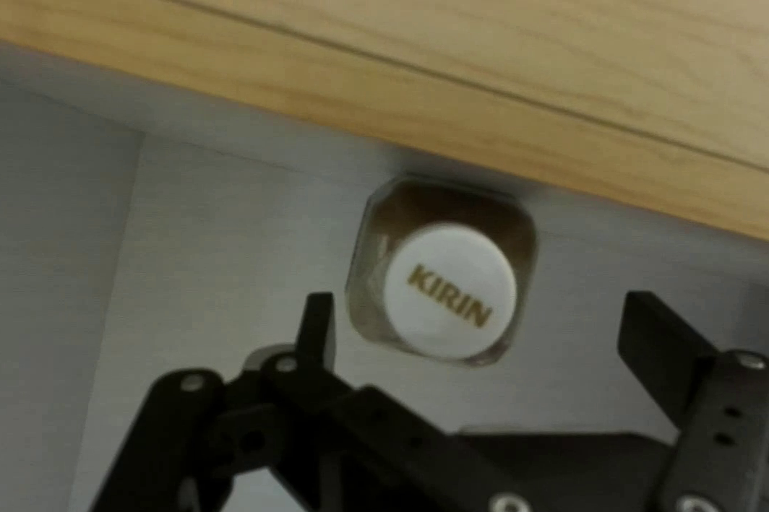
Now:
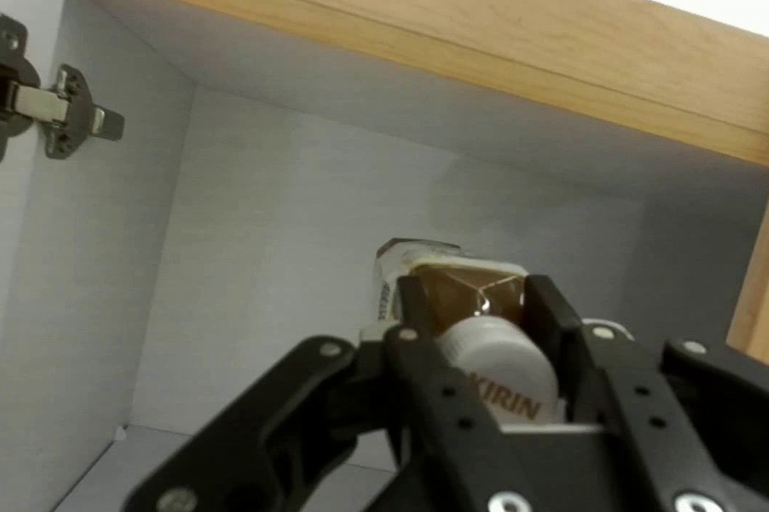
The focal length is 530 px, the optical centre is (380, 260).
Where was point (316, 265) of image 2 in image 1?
hidden
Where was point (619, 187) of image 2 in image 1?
[731, 274]
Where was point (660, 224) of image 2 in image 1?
[766, 311]
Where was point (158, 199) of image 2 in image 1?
[81, 305]
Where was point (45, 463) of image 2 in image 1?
out of view
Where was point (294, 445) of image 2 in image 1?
on the gripper
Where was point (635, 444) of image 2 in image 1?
on the gripper
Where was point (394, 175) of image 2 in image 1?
hidden
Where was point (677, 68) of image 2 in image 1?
out of view
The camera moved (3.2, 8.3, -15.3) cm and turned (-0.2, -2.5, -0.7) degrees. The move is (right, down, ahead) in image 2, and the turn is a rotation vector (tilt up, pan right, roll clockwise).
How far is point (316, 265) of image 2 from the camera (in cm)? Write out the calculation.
In image 1: hidden, so can't triangulate
Depth by eye ≈ 56.4 cm
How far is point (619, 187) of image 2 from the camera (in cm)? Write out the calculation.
In image 1: (731, 274)
Lens distortion: small
With the camera's turn undone = (731, 274) rotated by (0.2, 2.5, 0.7) degrees = (765, 277)
Shift in x = 765 − 619 = 146 px
Pixels from centre = 765 − 380 = 385 px
Depth = (focal length × move right − pixels from centre × move ahead) ÷ shift = (530 × 3.2 − 385 × (-15.3)) ÷ 146 = (1696 − (-5890.5)) ÷ 146 = 7586.5 ÷ 146 = 52.0 cm
